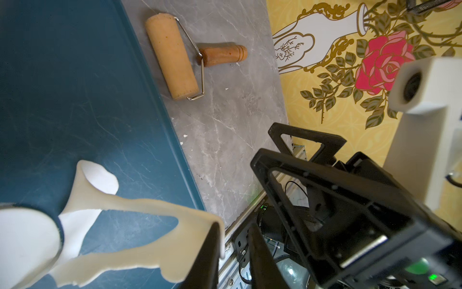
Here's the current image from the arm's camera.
the blue board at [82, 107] relative to gripper (cm; count left and up and forward as positive) = 15.5, 4.1, 10.0
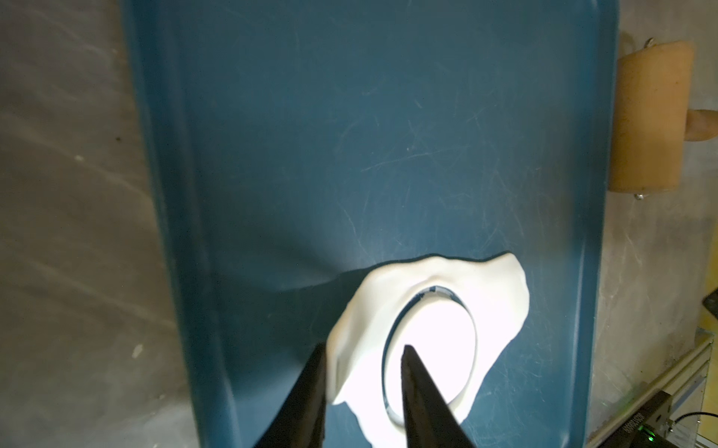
the blue board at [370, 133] relative to gripper (cm; count left and up and forward as positive) = -0.4, 6.9, 5.2
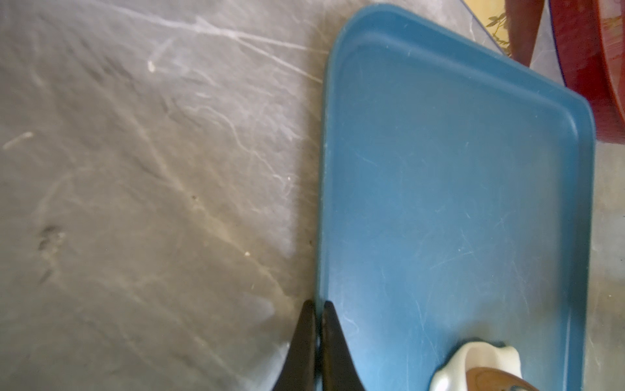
the blue tray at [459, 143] relative to gripper (cm; positive means left and up and forward) = -8.7, 5.2, 6.7
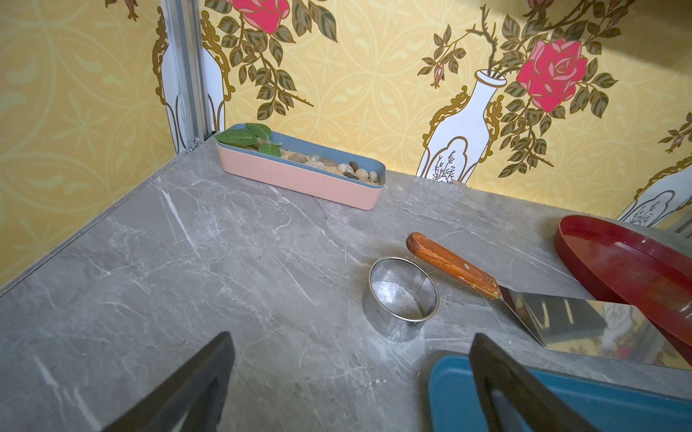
the blue tray at [618, 408] relative to gripper (cm; use signs: + is left and up and forward) = -24.8, -16.5, 5.7
